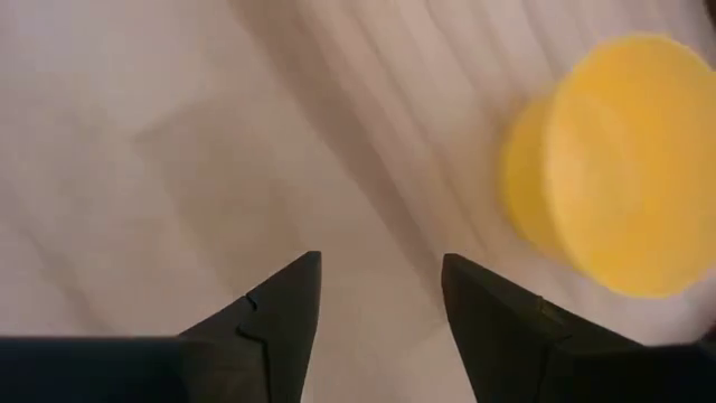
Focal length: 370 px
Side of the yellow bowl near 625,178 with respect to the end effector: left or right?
Right.
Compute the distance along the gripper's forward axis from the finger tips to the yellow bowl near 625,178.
4.5 inches.
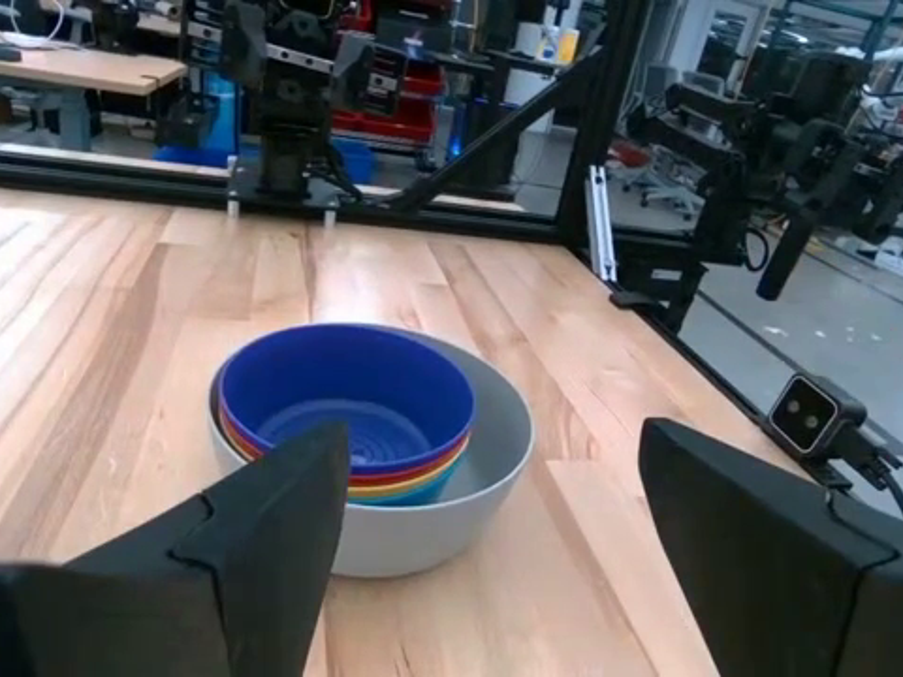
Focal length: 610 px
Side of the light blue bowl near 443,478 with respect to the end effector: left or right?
Left.
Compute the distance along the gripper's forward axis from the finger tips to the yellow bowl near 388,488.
4.8 inches.
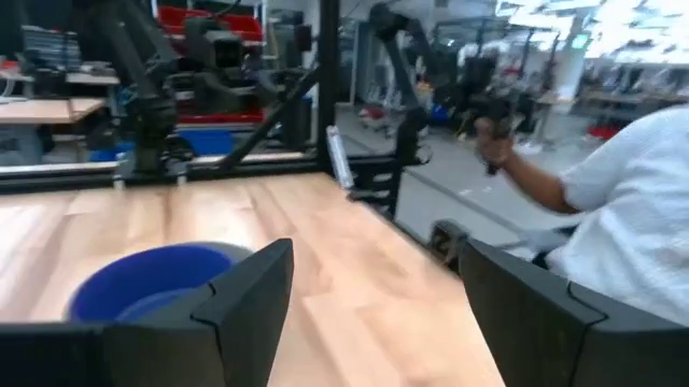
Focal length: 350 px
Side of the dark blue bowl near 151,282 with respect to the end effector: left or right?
Left.
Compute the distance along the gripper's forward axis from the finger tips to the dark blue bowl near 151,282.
6.9 inches.
